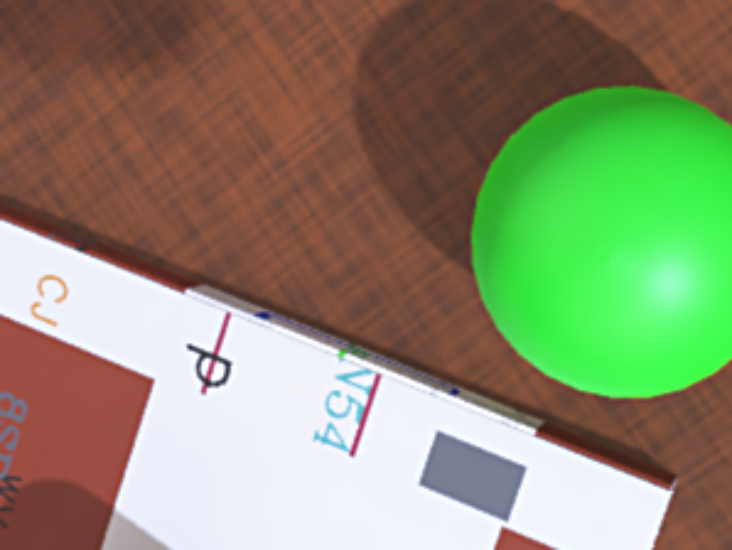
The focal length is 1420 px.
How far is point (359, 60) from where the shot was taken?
0.967 feet

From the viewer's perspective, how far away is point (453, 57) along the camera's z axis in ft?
0.946

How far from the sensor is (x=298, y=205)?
30.2cm

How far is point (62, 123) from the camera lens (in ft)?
1.043

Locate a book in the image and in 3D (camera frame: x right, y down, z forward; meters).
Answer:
(185, 450), at (-0.037, 0.036, 0.305)

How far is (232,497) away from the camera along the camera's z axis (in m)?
0.303

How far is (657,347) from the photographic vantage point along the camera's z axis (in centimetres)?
23.2

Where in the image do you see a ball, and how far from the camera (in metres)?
(627, 241), 0.226 metres

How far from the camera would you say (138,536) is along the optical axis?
0.311 m
